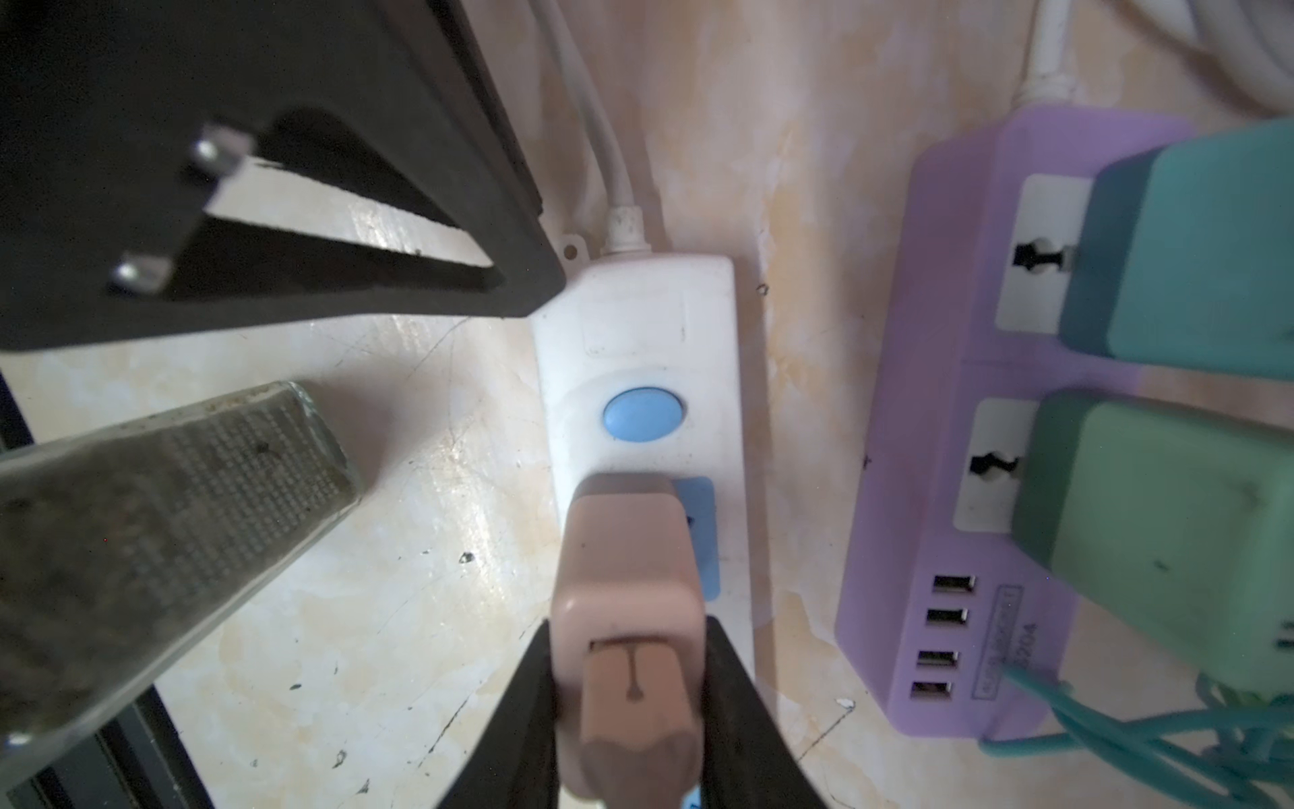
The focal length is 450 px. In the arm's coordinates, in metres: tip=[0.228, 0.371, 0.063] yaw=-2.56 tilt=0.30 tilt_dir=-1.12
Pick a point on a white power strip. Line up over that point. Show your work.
White power strip: at (644, 329)
Going straight down, the gripper lands at: (617, 516)
Error right in the picture: about 0.006 m
Error up in the picture: about 0.060 m
Picture right, in the arm's axes = (cos(yaw), sin(yaw)) = (cos(-2.56), sin(-2.56)) = (-0.836, -0.549)
Picture up, in the arm's axes = (-sin(yaw), cos(yaw)) = (0.549, -0.836)
Move = error right * picture right + error up * picture up = 0.006 * (-0.836, -0.549) + 0.060 * (0.549, -0.836) = (0.028, -0.053) m
Target = tip + move = (0.228, 0.371) + (0.028, -0.053) = (0.256, 0.318) m
Length of the move = sqrt(0.028^2 + (-0.053)^2) = 0.060 m
Lined up before moving (within 0.02 m)? 0.060 >= 0.02, so no
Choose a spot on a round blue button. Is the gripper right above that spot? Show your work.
Round blue button: at (642, 415)
Going straight down, the gripper lands at: (617, 516)
Error right in the picture: about 0.006 m
Error up in the picture: about 0.040 m
Picture right, in the arm's axes = (cos(yaw), sin(yaw)) = (cos(-2.56), sin(-2.56)) = (-0.836, -0.549)
Picture up, in the arm's axes = (-sin(yaw), cos(yaw)) = (0.549, -0.836)
Move = error right * picture right + error up * picture up = 0.006 * (-0.836, -0.549) + 0.040 * (0.549, -0.836) = (0.017, -0.037) m
Target = tip + move = (0.228, 0.371) + (0.017, -0.037) = (0.245, 0.334) m
Length of the move = sqrt(0.017^2 + (-0.037)^2) = 0.041 m
Lined up (within 0.02 m)? 0.041 >= 0.02, so no
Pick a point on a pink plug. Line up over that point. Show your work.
Pink plug: at (627, 560)
Going straight down, the gripper lands at: (617, 516)
Error right in the picture: about 0.001 m
Error up in the picture: about 0.025 m (as if seen from straight overhead; perspective puts the point's pixel below the landing spot)
Picture right, in the arm's axes = (cos(yaw), sin(yaw)) = (cos(-2.56), sin(-2.56)) = (-0.836, -0.549)
Picture up, in the arm's axes = (-sin(yaw), cos(yaw)) = (0.549, -0.836)
Move = error right * picture right + error up * picture up = 0.001 * (-0.836, -0.549) + 0.025 * (0.549, -0.836) = (0.013, -0.021) m
Target = tip + move = (0.228, 0.371) + (0.013, -0.021) = (0.241, 0.350) m
Length of the move = sqrt(0.013^2 + (-0.021)^2) = 0.025 m
Lined up before moving (within 0.02 m)? 0.025 >= 0.02, so no
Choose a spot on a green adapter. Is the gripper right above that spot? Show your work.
Green adapter: at (1154, 504)
Going straight down, the gripper lands at: (617, 516)
Error right in the picture: about 0.102 m
Error up in the picture: about 0.030 m
Picture right, in the arm's axes = (cos(yaw), sin(yaw)) = (cos(-2.56), sin(-2.56)) = (-0.836, -0.549)
Picture up, in the arm's axes = (-sin(yaw), cos(yaw)) = (0.549, -0.836)
Move = error right * picture right + error up * picture up = 0.102 * (-0.836, -0.549) + 0.030 * (0.549, -0.836) = (-0.069, -0.081) m
Target = tip + move = (0.228, 0.371) + (-0.069, -0.081) = (0.159, 0.290) m
Length of the move = sqrt((-0.069)^2 + (-0.081)^2) = 0.106 m
Lined up (within 0.02 m)? 0.106 >= 0.02, so no
